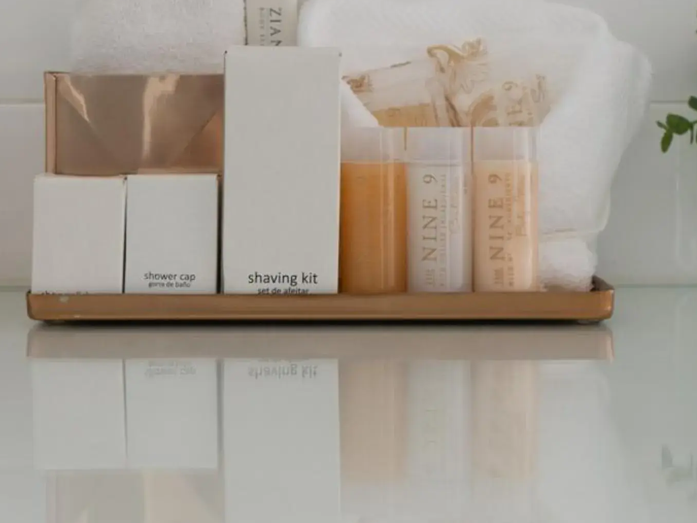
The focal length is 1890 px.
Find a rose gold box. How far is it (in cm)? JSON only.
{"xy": [132, 123], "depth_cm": 95.9}
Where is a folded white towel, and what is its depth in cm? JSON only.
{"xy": [573, 80], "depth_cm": 101.1}
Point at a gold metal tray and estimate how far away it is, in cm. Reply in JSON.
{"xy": [330, 306], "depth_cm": 94.0}
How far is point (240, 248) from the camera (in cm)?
94.0
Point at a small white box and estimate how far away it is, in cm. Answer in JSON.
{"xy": [281, 171], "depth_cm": 93.0}
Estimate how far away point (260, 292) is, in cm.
94.2
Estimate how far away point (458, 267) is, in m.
0.96
